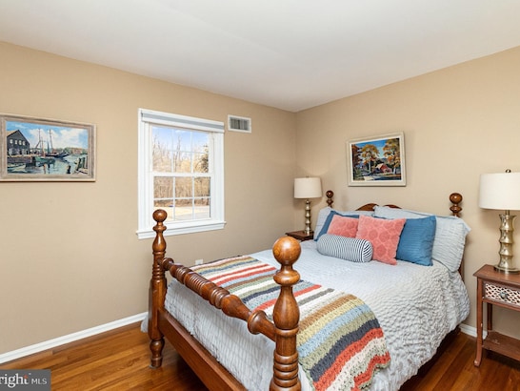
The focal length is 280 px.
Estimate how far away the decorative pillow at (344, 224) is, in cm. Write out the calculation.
Opposite edges: (328, 225), (357, 230)
Physical span ≈ 29.0 cm
Span in the image = √((357 - 328)² + (230 - 225)²) = 29 px
Depth = focal length · physical span / span in the image = 280 · 29.0 / 29 = 280.0 cm
